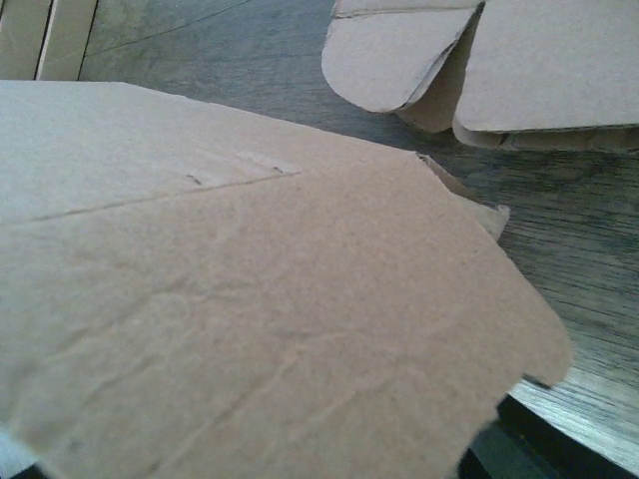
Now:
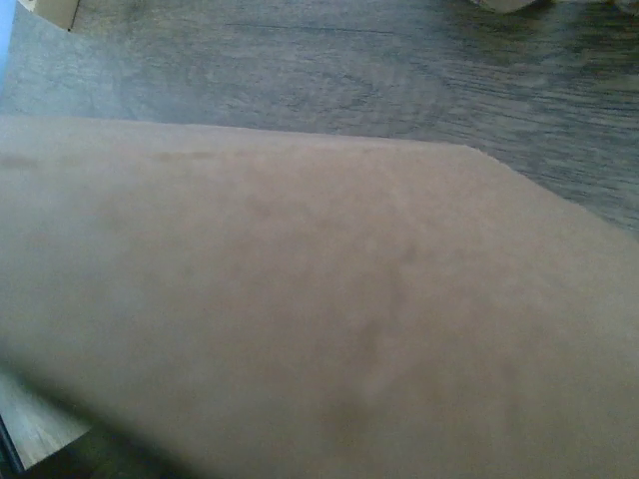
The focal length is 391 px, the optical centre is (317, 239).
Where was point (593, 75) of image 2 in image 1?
[511, 190]
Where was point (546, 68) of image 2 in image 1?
[473, 181]
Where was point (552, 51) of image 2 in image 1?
[476, 166]
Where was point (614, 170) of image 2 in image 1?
[537, 278]
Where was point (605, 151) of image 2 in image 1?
[528, 260]
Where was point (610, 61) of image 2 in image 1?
[523, 179]
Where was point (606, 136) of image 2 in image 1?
[527, 246]
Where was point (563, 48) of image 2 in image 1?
[485, 164]
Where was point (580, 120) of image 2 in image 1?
[505, 230]
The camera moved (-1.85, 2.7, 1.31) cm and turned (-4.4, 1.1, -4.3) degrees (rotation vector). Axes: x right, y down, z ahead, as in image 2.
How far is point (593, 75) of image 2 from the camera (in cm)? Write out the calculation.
Match in image 1: (511, 190)
Lens distortion: small
With the camera's turn undone = (511, 190) rotated by (4.4, -1.1, 4.3) degrees = (508, 174)
Disparity in y = 174 − 75 = 99 px
Pixels from centre = 174 − 239 = -65 px
Depth = (focal length × move down − pixels from centre × move ahead) / disparity = (391 × 2.7 − (-65) × 1.31) / 99 = (1055.7 − (-85.15)) / 99 = 1140.85 / 99 = 11.5 cm
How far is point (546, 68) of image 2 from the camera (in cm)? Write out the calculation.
Match in image 1: (473, 181)
Lens distortion: small
With the camera's turn undone = (473, 181) rotated by (4.4, -1.1, 4.3) degrees = (471, 162)
Disparity in y = 162 − 68 = 94 px
Pixels from centre = 162 − 239 = -77 px
Depth = (focal length × move down − pixels from centre × move ahead) / disparity = (391 × 2.7 − (-77) × 1.31) / 94 = (1055.7 − (-100.87)) / 94 = 1156.57 / 94 = 12.3 cm
